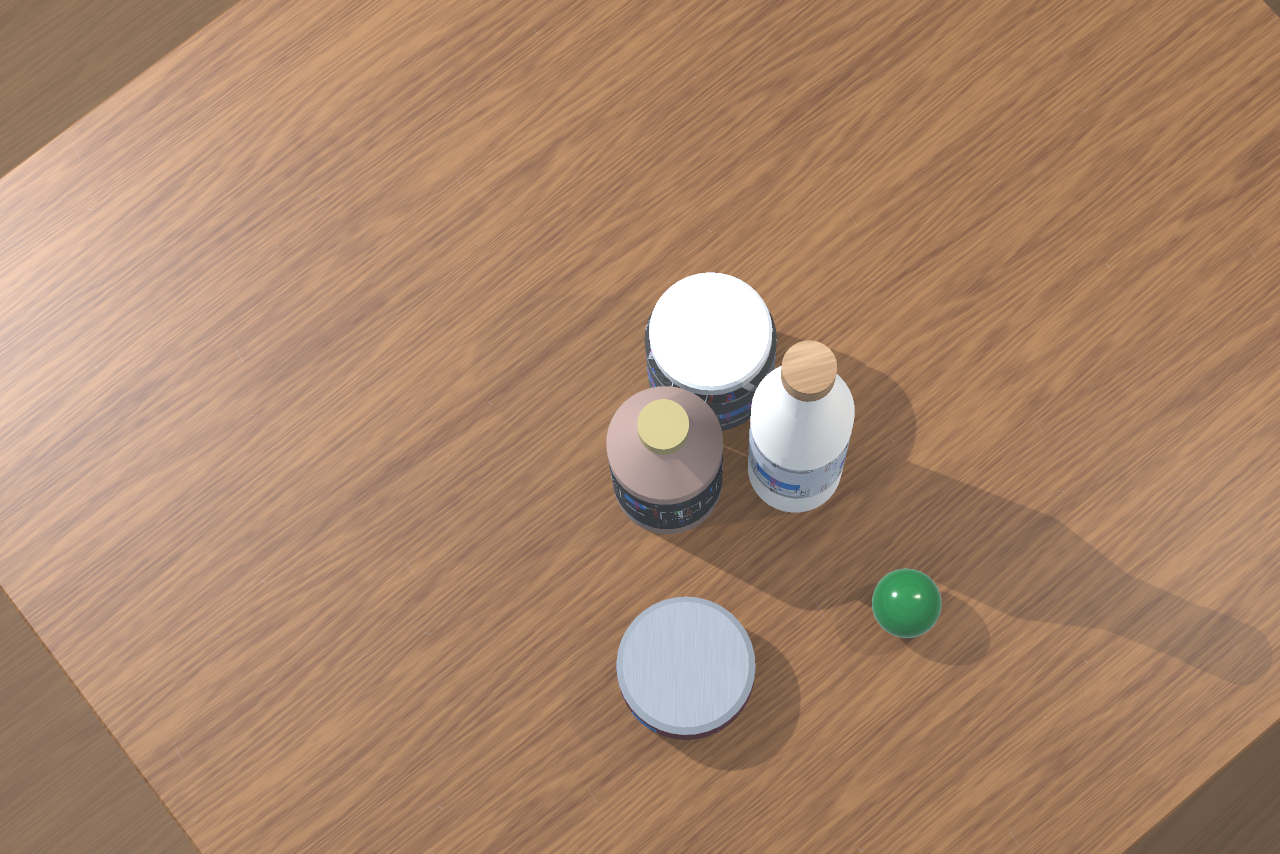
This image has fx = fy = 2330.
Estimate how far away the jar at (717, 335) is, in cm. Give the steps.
Actual span ≈ 7.6 cm
Endpoints: (685, 389), (748, 285)
Apparent span = √((748 - 685)² + (389 - 285)²) = 122 px
Depth = focal length × actual span / apparent span = 2330 × 7.6 / 122 = 145.1 cm
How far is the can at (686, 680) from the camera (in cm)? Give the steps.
Actual span ≈ 8.6 cm
Endpoints: (686, 597), (686, 739)
Apparent span = 739 - 597 = 142 px
Depth = focal length × actual span / apparent span = 2330 × 8.6 / 142 = 141.1 cm
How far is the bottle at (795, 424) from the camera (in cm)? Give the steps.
Actual span ≈ 5.7 cm
Endpoints: (751, 415), (849, 436)
Apparent span = √((849 - 751)² + (436 - 415)²) = 100 px
Depth = focal length × actual span / apparent span = 2330 × 5.7 / 100 = 132.8 cm
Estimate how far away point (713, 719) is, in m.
1.41
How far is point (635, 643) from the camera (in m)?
1.42
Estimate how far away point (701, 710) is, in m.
1.41
